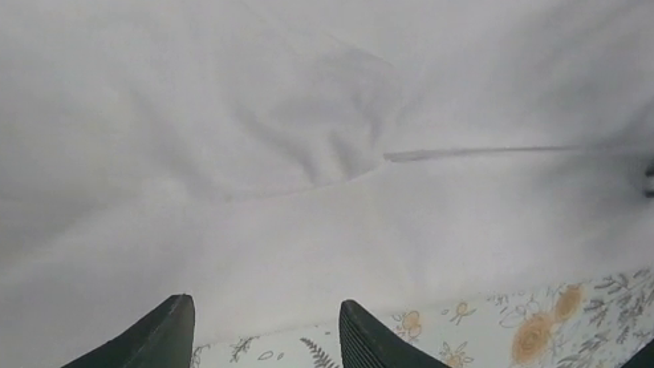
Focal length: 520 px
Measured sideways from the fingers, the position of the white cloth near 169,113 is 0.040 m to the left.
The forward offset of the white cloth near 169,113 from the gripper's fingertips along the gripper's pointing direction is 0.101 m.
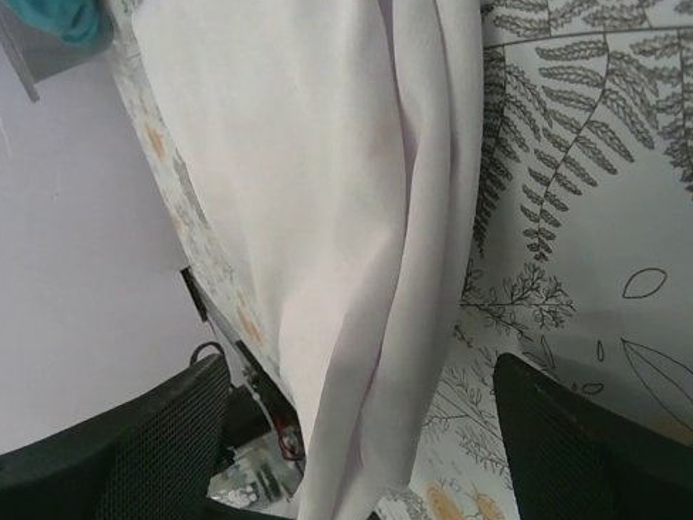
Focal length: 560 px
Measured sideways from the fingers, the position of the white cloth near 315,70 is 0.012 m to the left.
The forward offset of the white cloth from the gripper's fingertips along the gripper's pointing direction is 0.054 m.
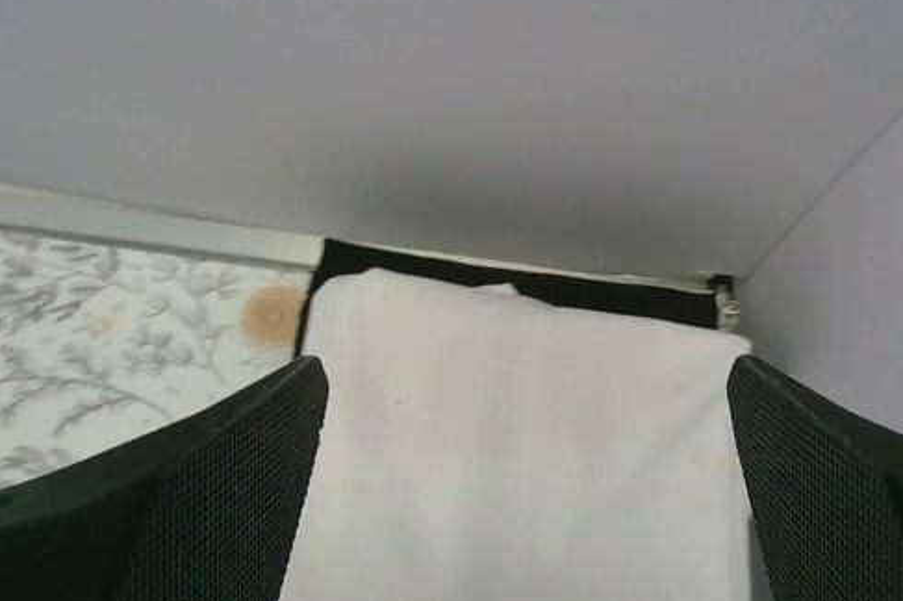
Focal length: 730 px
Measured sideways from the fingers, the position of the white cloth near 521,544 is 0.004 m to the left.
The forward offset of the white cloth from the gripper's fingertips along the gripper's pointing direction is 0.039 m.
